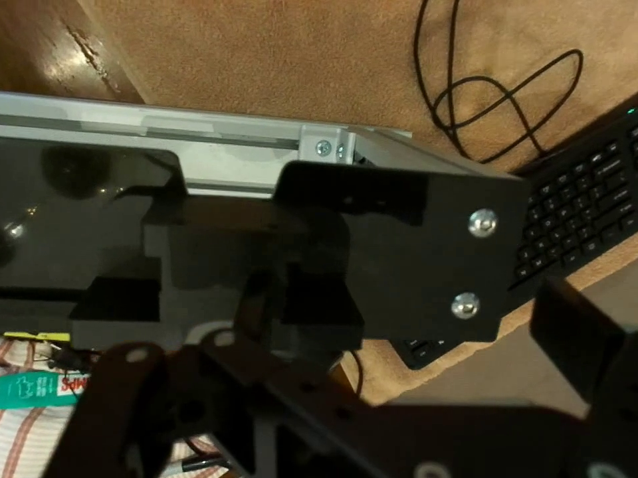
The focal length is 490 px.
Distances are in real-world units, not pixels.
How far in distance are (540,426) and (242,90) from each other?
1.315 feet

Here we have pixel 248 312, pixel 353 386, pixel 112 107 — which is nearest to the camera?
pixel 248 312

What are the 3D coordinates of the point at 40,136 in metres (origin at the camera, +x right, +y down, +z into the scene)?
(-0.226, -0.084, 0.392)

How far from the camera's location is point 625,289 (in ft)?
4.933

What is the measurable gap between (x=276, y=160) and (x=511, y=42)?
0.249m

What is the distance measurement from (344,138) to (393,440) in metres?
0.345

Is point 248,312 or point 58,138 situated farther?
point 58,138

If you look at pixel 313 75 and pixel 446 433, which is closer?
pixel 446 433

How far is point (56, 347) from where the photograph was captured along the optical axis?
17.69 inches

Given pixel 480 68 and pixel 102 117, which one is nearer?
pixel 102 117

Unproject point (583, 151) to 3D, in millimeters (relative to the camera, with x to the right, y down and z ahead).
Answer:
(260, -86, 485)

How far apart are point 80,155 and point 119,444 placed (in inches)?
5.26

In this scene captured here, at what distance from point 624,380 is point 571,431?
17 mm

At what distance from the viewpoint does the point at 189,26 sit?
41.5 cm

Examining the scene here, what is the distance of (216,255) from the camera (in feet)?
0.508

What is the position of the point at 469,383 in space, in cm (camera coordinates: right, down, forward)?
(47.7, 46.0, 155.8)

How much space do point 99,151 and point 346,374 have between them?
16.79 inches

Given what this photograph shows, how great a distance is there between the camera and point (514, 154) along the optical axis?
19.54 inches

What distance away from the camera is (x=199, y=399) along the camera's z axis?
0.112m

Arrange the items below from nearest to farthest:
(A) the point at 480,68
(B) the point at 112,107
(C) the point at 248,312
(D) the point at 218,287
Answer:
(C) the point at 248,312, (D) the point at 218,287, (B) the point at 112,107, (A) the point at 480,68

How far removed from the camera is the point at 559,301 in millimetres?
143

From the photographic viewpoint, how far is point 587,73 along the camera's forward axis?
48.3cm

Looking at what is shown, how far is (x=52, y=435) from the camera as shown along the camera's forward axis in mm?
430
